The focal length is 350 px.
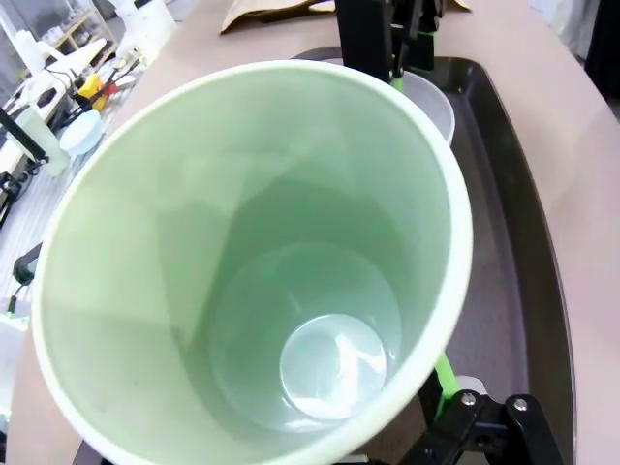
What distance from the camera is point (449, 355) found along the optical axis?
0.182 meters

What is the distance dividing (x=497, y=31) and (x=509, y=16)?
2.40 inches

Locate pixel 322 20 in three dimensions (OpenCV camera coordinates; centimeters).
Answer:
(1.0, -29.8, 41.3)

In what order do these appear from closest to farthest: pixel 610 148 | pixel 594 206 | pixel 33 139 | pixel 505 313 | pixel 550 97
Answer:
pixel 505 313, pixel 594 206, pixel 610 148, pixel 550 97, pixel 33 139

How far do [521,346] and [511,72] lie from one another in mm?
280

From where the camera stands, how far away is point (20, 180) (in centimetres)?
57.1

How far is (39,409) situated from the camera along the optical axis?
0.215 meters

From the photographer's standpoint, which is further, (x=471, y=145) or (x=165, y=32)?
(x=165, y=32)

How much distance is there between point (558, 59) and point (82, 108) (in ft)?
3.109

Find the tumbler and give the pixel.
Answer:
(253, 263)

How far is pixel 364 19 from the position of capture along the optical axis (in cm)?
15.8

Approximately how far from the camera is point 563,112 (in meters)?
0.258

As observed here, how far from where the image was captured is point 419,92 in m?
0.222

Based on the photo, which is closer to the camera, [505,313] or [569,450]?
[569,450]

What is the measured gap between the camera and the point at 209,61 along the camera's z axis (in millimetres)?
416

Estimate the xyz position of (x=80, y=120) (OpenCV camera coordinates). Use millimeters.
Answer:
(-516, -265, 624)

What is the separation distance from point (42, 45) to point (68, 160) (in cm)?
55.7

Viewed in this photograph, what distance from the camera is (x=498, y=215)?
21.9cm
